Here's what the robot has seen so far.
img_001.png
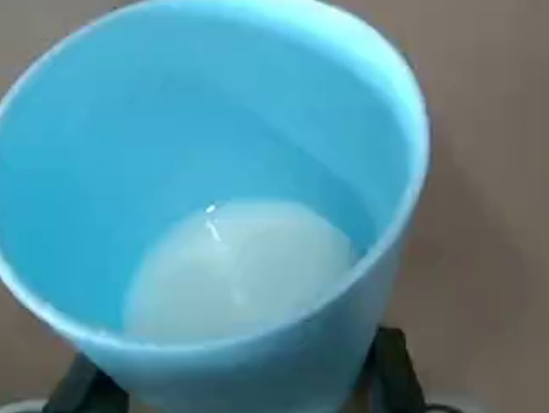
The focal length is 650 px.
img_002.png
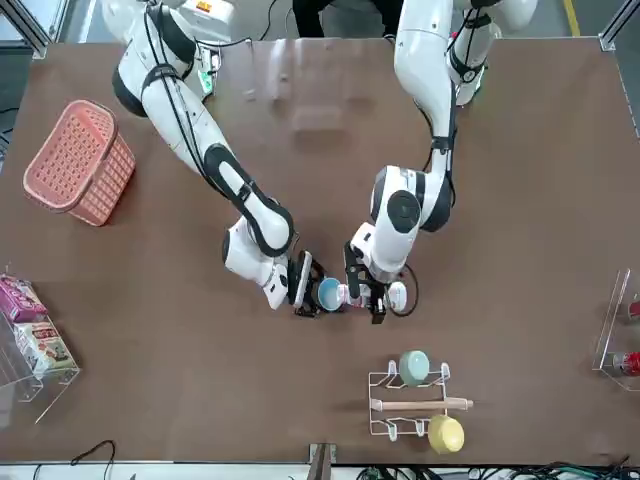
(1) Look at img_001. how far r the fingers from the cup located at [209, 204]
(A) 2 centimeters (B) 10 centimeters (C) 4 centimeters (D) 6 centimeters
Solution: (C) 4 centimeters
